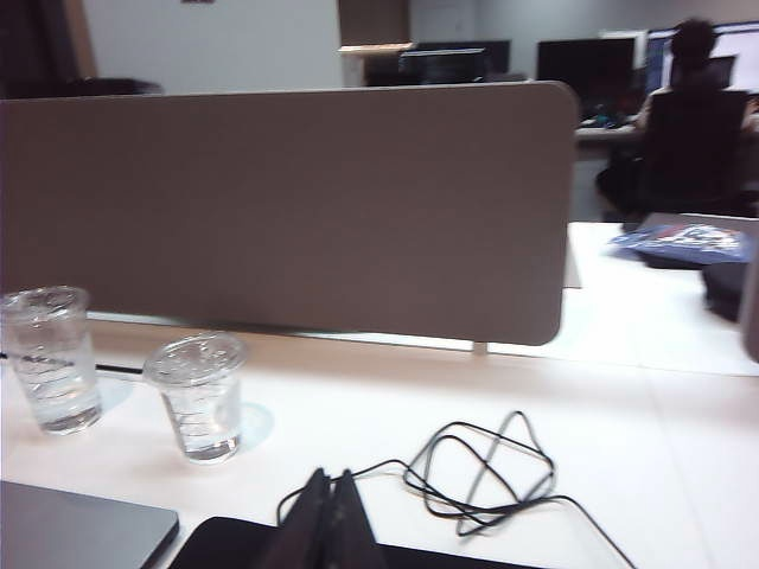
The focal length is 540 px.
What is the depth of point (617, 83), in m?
3.760
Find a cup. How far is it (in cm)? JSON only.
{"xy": [45, 334], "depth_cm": 54.9}
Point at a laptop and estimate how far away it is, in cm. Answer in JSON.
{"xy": [53, 528], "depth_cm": 44.6}
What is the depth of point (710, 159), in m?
2.924
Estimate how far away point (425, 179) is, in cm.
65.8
